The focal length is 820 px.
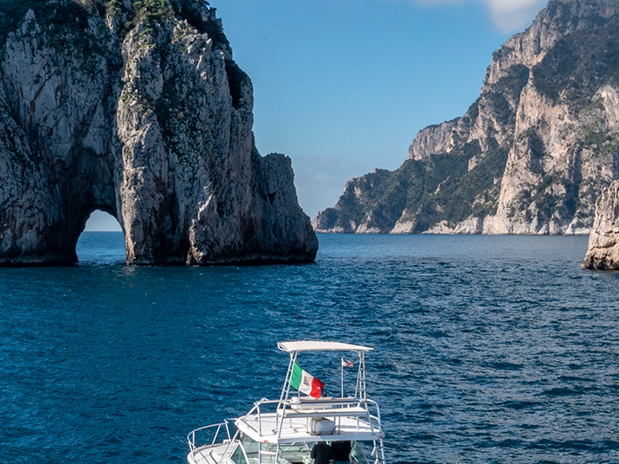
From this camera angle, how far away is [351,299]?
6767 cm

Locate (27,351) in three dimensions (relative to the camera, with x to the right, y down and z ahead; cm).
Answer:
(-1421, 612, 4181)

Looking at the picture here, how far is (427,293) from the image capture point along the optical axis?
7546 cm

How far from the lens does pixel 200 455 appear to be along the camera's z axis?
22.3 metres

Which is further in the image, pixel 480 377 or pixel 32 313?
pixel 32 313

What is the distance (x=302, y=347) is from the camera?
20692mm

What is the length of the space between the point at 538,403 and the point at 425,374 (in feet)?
22.9

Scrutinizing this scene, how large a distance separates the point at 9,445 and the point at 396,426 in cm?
1261

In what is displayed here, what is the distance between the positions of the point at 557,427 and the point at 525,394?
484 centimetres

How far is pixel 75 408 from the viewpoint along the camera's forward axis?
30518 millimetres

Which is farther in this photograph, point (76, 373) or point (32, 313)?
point (32, 313)

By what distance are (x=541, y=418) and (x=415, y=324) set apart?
25.2 m

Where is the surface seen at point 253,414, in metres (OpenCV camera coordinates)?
(-1.43, 4.72, 20.89)

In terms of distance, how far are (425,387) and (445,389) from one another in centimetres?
92

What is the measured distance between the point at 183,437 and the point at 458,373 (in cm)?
1450

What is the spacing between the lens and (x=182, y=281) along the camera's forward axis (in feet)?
253

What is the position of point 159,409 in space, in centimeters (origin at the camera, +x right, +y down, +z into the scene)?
(-558, 670, 3060)

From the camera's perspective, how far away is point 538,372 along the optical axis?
36.1 m

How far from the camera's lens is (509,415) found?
1135 inches

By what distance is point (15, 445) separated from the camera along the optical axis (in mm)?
25828
